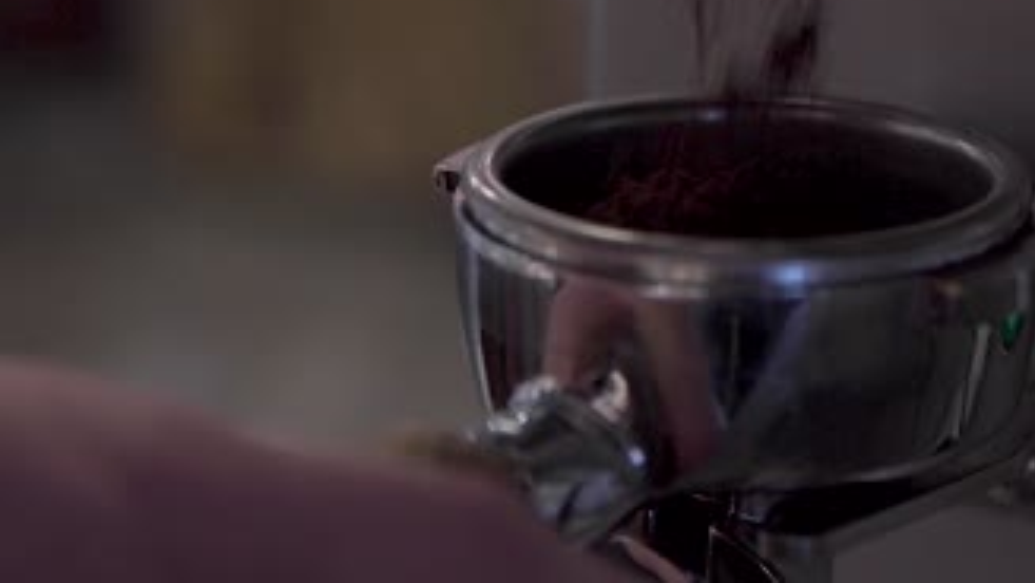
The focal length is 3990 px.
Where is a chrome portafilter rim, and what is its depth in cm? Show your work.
Location: (742, 255)
Endpoints: (463, 198), (1033, 204)
Span in pixels = sqrt((1033 - 463)^2 + (204 - 198)^2) = 570 px
Actual span: about 6.8 cm
Depth = focal length * actual span / span in pixels = 3990 * 6.8 / 570 = 47.6 cm
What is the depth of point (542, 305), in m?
0.48
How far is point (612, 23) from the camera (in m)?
0.58
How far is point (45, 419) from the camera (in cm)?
42.5
